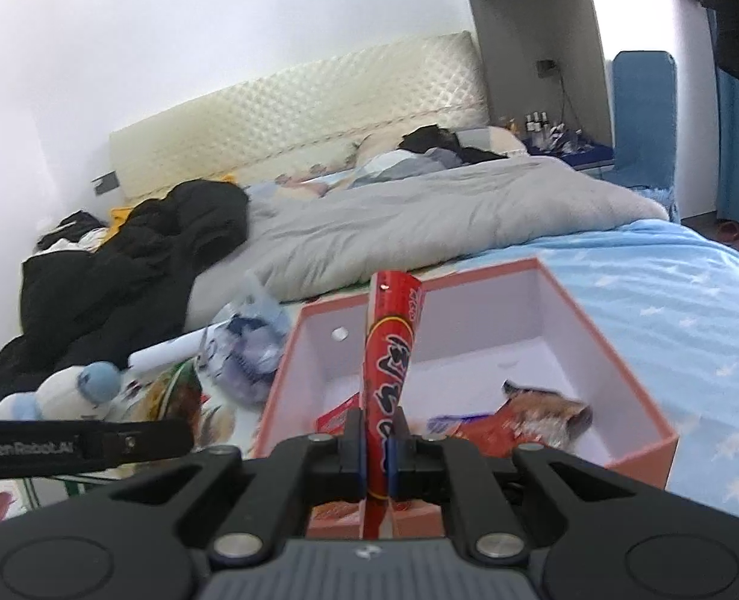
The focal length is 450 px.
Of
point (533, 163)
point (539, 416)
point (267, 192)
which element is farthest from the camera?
point (267, 192)

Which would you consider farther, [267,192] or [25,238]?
[25,238]

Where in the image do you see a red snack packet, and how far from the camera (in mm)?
(386,383), 124 mm

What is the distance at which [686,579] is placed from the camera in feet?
0.13

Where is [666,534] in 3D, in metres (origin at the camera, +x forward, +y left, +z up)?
(0.050, -0.045, -0.035)

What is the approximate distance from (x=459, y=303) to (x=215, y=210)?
0.60 m

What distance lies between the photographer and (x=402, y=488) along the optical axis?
3.74 inches

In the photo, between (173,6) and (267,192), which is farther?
(173,6)

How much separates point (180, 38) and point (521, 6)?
1.64 metres

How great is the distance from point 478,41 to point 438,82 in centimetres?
29.8

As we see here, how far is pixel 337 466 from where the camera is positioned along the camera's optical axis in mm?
93

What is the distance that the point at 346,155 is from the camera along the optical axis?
6.486 feet

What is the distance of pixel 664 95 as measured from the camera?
1242 mm

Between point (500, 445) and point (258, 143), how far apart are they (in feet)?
6.24

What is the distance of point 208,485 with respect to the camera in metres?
0.07

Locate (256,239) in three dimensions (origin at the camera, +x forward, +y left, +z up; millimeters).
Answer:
(947, 244, 133)

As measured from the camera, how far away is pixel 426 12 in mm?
1806

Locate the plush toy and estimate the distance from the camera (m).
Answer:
(68, 386), 0.565 m

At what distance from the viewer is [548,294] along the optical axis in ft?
1.65
